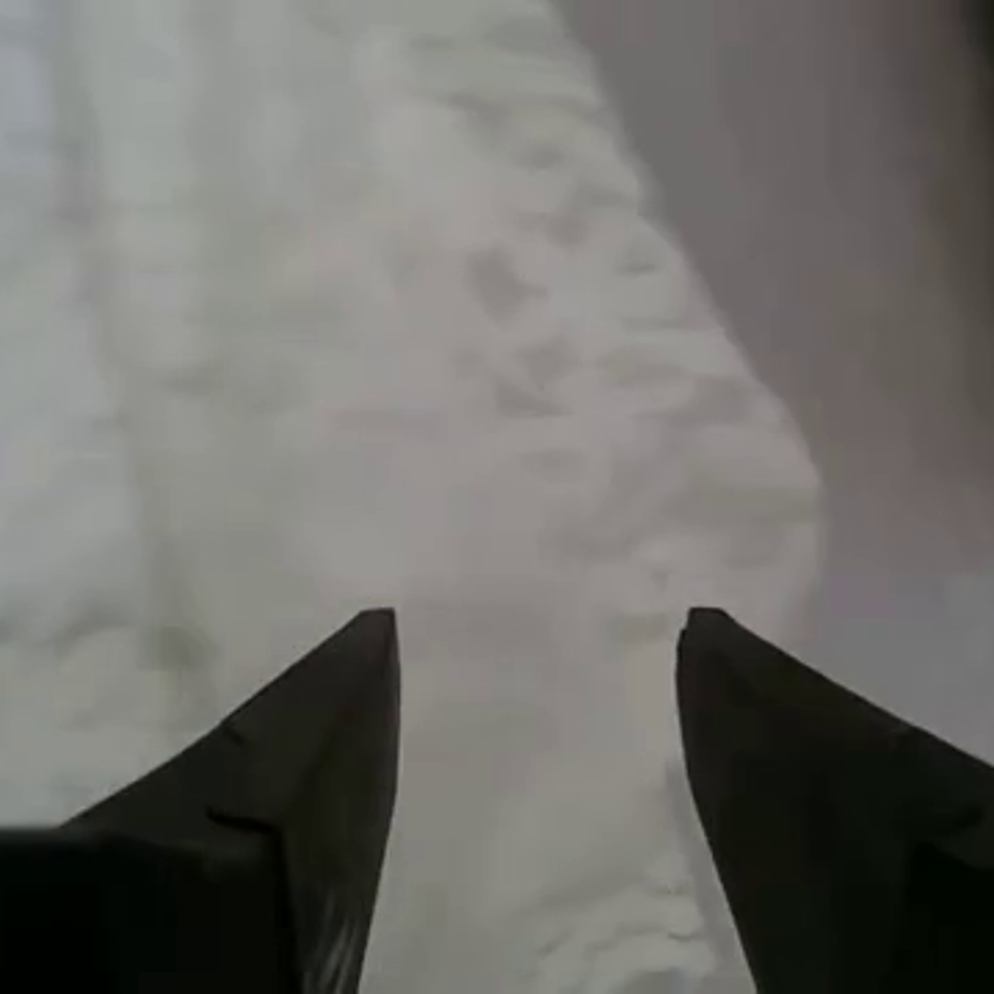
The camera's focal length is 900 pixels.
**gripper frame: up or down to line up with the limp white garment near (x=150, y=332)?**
Up.

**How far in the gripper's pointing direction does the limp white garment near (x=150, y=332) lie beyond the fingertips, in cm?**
Around 9.1cm.

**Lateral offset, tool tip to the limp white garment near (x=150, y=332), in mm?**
Left by 73mm.

